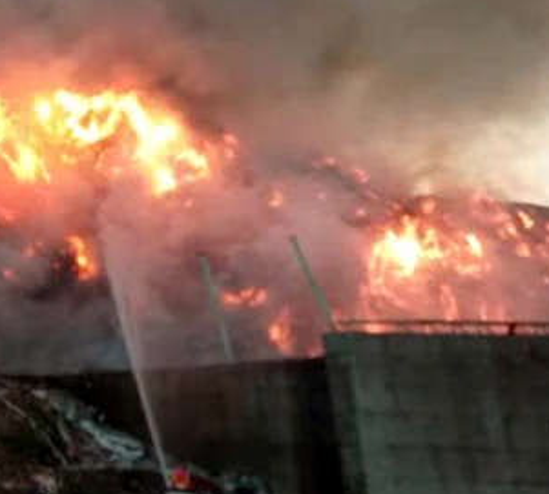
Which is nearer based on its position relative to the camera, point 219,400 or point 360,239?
point 219,400

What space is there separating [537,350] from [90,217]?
826 inches

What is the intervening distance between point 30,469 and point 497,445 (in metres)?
9.10

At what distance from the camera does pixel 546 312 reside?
3964cm

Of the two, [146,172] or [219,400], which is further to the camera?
[146,172]

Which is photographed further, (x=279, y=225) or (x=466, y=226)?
(x=466, y=226)

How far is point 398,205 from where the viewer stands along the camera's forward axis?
40.4 m

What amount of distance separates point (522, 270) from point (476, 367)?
24190 mm

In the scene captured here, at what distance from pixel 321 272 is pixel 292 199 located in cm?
506

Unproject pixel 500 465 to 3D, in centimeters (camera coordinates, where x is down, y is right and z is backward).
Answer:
(398, 404, -1647)

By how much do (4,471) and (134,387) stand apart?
5.22m

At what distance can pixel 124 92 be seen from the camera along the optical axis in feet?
118

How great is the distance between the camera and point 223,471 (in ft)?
61.6

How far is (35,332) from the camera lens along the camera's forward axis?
29.7m

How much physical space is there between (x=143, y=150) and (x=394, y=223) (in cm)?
1093

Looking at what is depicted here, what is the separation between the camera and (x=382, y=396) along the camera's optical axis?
16.5 m

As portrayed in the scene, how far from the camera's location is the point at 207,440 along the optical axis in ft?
63.4

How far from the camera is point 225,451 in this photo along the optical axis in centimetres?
1891

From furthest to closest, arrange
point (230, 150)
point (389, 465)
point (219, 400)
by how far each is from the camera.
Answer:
1. point (230, 150)
2. point (219, 400)
3. point (389, 465)

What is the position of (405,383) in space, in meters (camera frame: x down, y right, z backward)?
(2.55, 2.39, -16.70)

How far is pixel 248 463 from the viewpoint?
18.3 m

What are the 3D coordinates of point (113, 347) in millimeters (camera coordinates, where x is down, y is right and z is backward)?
(3368, -5394, -29052)

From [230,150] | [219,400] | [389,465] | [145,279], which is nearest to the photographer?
[389,465]
